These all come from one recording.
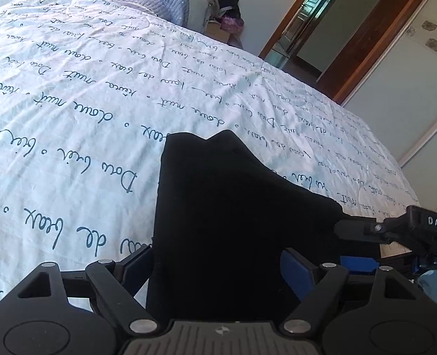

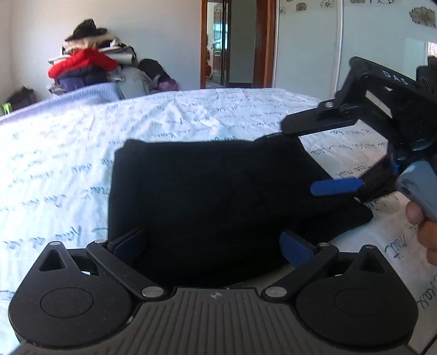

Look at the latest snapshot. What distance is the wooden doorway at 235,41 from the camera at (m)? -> The camera is 3.6m from the wooden doorway at 235,41.
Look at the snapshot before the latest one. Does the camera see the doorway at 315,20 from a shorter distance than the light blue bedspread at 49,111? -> No.
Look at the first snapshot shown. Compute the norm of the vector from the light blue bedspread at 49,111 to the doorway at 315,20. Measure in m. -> The distance is about 4.4m.
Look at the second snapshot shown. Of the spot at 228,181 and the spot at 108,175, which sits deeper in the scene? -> The spot at 108,175 lies farther out.
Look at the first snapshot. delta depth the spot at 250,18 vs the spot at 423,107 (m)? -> 1.3m more distance.
